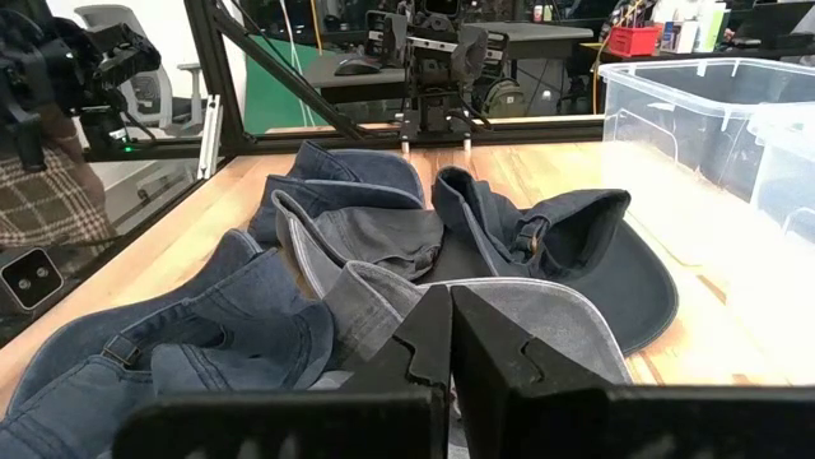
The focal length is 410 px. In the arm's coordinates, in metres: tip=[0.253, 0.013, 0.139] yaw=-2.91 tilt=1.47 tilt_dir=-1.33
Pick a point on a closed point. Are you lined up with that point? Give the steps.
Closed point: pixel (448, 334)
Spot straight below the gripper: below the image
Gap right in the image ≈ -0.004 m
Gap up in the image ≈ -0.030 m (measured in the arm's xy plane; from this camera angle, the point appears above the landing spot)
Image right, in the arm's axes = (cos(yaw), sin(yaw)) = (cos(-2.91), sin(-2.91)) = (-0.973, -0.230)
Image up, in the arm's axes = (-sin(yaw), cos(yaw)) = (0.230, -0.973)
Move = gap right × image right + gap up × image up = -0.004 × (-0.973, -0.230) + (-0.030) × (0.230, -0.973) = (-0.003, 0.030) m
Goal = tip + move = (0.253, 0.013) + (-0.003, 0.030) = (0.250, 0.043) m
Distance to move = √((-0.003)² + 0.030²) = 0.030 m
Lined up (within 0.02 m)? 0.030 ≥ 0.02, so no
